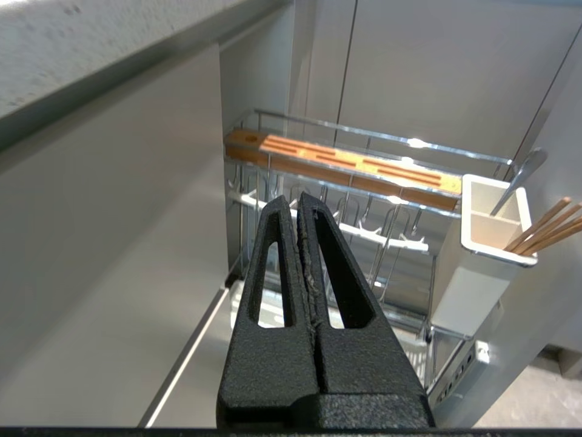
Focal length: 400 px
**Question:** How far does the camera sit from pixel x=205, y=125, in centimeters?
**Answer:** 39.4 centimeters.

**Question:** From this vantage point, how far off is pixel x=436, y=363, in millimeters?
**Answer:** 749 millimeters.

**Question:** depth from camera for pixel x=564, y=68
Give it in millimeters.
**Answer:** 618 millimeters.

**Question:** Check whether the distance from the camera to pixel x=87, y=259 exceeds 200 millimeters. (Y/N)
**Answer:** Y.

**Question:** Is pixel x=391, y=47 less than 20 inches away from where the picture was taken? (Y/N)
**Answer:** N.

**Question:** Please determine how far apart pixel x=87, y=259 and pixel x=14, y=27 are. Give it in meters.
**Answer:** 0.163 meters.

